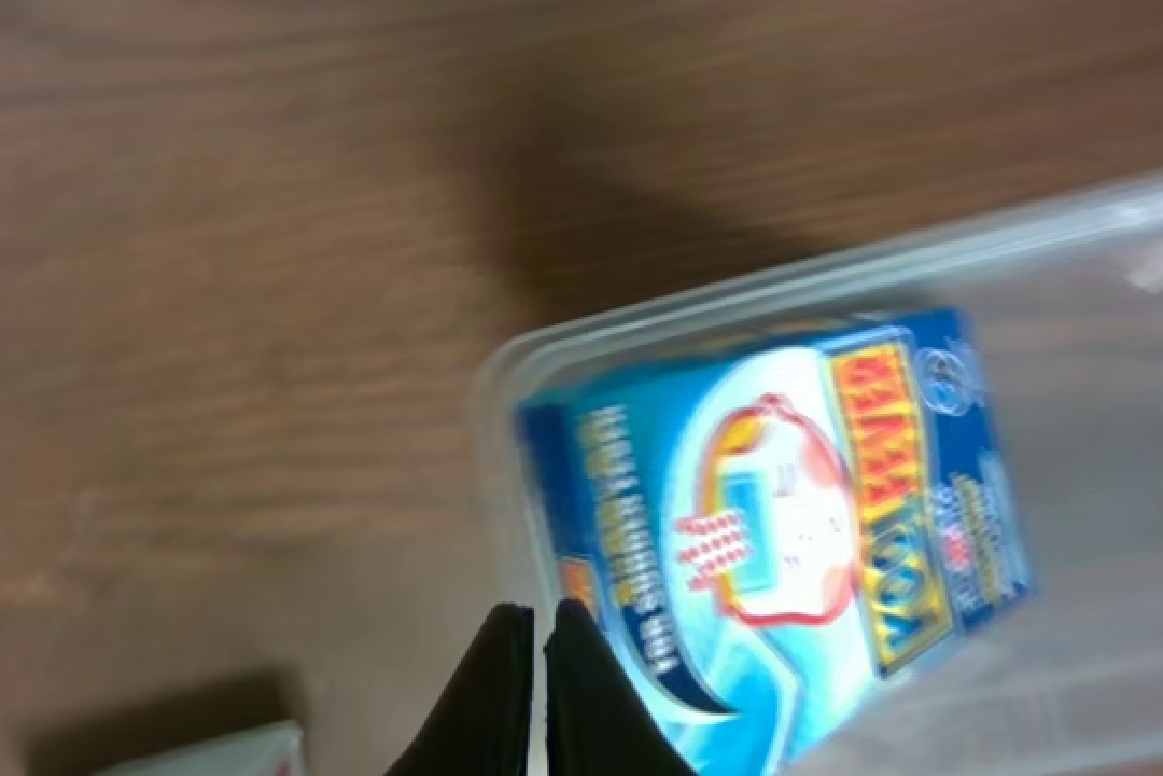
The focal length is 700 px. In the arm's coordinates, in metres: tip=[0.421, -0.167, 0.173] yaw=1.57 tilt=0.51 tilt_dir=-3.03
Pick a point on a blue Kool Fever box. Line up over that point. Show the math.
Blue Kool Fever box: at (769, 475)
Going straight down, the gripper lands at: (548, 502)
Gap right in the picture ≈ 0.061 m
Gap up in the picture ≈ 0.016 m
Picture right, in the arm's axes = (cos(yaw), sin(yaw)) = (cos(1.57), sin(1.57)) = (0.001, 1.000)
Picture up, in the arm's axes = (-sin(yaw), cos(yaw)) = (-1.000, 0.001)
Move = gap right × picture right + gap up × picture up = 0.061 × (0.001, 1.000) + 0.016 × (-1.000, 0.001) = (-0.016, 0.061) m
Target = tip + move = (0.421, -0.167) + (-0.016, 0.061) = (0.405, -0.106) m
Length of the move = √((-0.016)² + 0.061²) = 0.063 m
Lined up already (within 0.02 m)? 0.063 ≥ 0.02, so no
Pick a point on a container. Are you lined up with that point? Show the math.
Container: at (1071, 690)
Going straight down, the gripper lands at: (548, 502)
Gap right in the picture ≈ 0.194 m
Gap up in the picture ≈ -0.067 m
Picture right, in the arm's axes = (cos(yaw), sin(yaw)) = (cos(1.57), sin(1.57)) = (0.001, 1.000)
Picture up, in the arm's axes = (-sin(yaw), cos(yaw)) = (-1.000, 0.001)
Move = gap right × picture right + gap up × picture up = 0.194 × (0.001, 1.000) + (-0.067) × (-1.000, 0.001) = (0.067, 0.194) m
Target = tip + move = (0.421, -0.167) + (0.067, 0.194) = (0.488, 0.027) m
Length of the move = √(0.067² + 0.194²) = 0.205 m
Lined up (within 0.02 m)? 0.205 ≥ 0.02, so no
